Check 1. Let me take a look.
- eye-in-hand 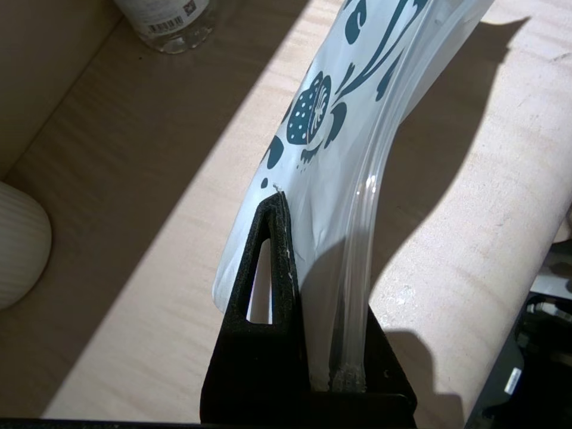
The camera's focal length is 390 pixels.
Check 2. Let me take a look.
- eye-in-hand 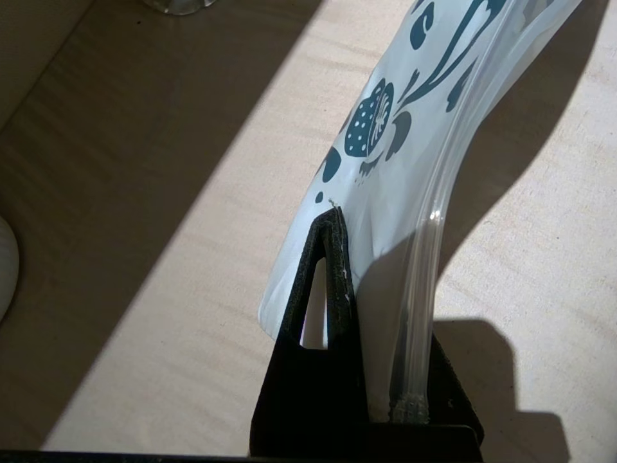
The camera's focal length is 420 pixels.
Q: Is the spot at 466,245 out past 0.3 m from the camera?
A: No.
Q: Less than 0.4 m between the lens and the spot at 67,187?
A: Yes.
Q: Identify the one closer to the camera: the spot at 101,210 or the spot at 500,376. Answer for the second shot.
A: The spot at 500,376.
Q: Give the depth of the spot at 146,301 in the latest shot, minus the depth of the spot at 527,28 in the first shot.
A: -0.066 m.
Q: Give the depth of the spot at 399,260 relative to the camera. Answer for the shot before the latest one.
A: 0.227 m.
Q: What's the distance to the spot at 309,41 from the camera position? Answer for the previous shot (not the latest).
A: 0.286 m.
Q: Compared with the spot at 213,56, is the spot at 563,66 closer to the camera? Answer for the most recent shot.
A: Yes.
